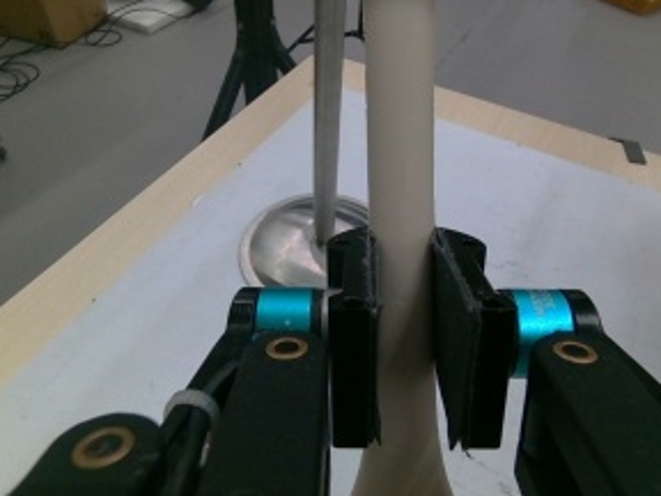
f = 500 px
Give me the depth of pixel (177, 343). Use m. Leave out the unit.
0.385
Range to the spoon located at (400, 145) in m? Leave out the unit.
0.094
hey which is further back, pixel (577, 196) or pixel (134, 47)
pixel (134, 47)
I'd like to know which is nearer the camera: pixel (416, 398) or pixel (182, 465).
pixel (182, 465)
From where this photo was taken, how far away is pixel (191, 288) in m? Leave out the unit.
0.419
If you stretched a string from pixel (191, 288) straight to the spoon located at (400, 145), how long would it be in m? Leave out the unit.
0.353
Depth to pixel (370, 336), please. Use m. Leave out the unit.
0.075
